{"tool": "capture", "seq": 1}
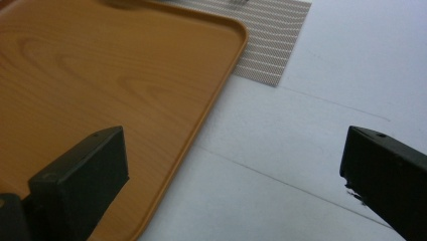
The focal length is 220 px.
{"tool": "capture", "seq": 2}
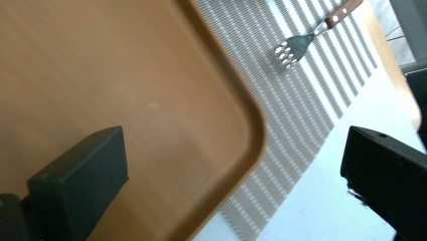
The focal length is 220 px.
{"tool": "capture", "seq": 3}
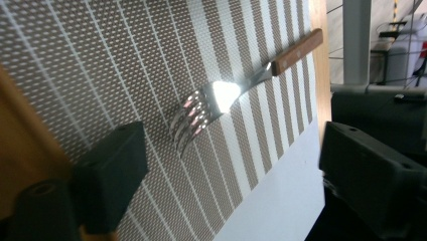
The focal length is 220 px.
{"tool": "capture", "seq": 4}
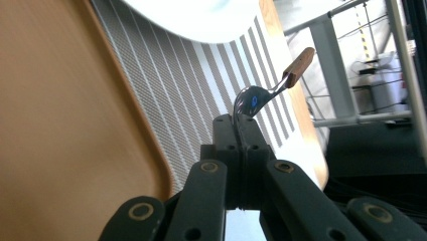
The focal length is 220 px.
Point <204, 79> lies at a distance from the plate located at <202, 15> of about 6 cm.
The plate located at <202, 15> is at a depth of 20 cm.
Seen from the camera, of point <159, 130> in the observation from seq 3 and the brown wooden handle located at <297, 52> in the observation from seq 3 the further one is the brown wooden handle located at <297, 52> in the observation from seq 3.
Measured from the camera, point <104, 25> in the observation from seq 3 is 9 cm away.
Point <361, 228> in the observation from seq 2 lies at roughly 23 cm from the camera.
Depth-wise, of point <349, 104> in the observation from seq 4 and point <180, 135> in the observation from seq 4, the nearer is point <180, 135> in the observation from seq 4.
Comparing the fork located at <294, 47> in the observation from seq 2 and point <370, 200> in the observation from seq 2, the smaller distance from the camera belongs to point <370, 200> in the observation from seq 2.
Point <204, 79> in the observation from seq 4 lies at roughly 22 cm from the camera.
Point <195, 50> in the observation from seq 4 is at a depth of 21 cm.
